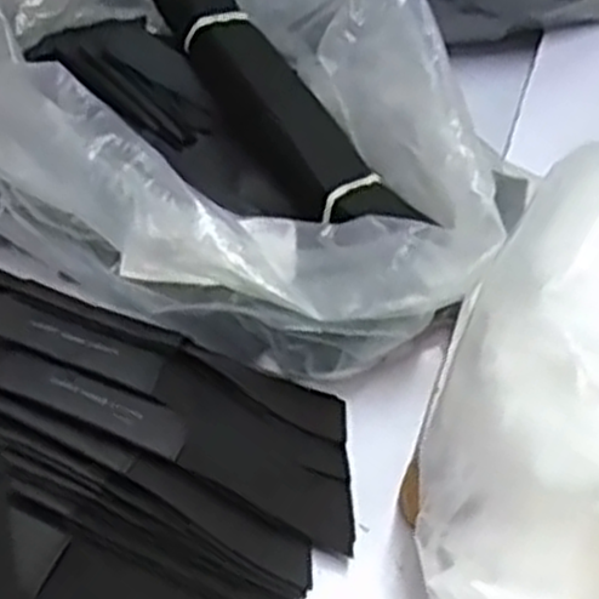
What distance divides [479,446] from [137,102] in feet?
1.134

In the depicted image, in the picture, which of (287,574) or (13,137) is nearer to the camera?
(287,574)

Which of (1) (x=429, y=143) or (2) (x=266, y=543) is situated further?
(1) (x=429, y=143)

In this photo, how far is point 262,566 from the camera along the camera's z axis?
46.4 cm

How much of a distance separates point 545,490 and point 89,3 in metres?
0.492

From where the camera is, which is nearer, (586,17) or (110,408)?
(110,408)

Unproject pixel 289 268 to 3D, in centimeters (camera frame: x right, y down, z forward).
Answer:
(-0.6, -1.8, 55.7)

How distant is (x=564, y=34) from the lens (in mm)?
870

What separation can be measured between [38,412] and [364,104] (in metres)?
0.295

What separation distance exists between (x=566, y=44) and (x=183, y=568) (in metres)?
0.614

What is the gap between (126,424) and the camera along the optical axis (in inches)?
19.22

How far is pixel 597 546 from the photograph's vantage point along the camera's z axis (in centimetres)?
40.9

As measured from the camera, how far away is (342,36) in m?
0.646

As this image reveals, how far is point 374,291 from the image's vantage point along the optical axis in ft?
1.722

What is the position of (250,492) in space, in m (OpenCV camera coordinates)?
(-0.025, 0.100, 0.490)

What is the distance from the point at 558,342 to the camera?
41.8cm

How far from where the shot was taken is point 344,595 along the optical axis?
46.9 centimetres

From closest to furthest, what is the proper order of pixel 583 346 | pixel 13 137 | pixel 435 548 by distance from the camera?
pixel 583 346, pixel 435 548, pixel 13 137

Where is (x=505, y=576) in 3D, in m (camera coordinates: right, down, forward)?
(0.092, 0.125, 0.430)

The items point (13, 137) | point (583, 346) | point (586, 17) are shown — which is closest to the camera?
point (583, 346)

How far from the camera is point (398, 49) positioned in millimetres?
609

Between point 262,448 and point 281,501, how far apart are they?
32mm

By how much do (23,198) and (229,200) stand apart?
0.436 ft
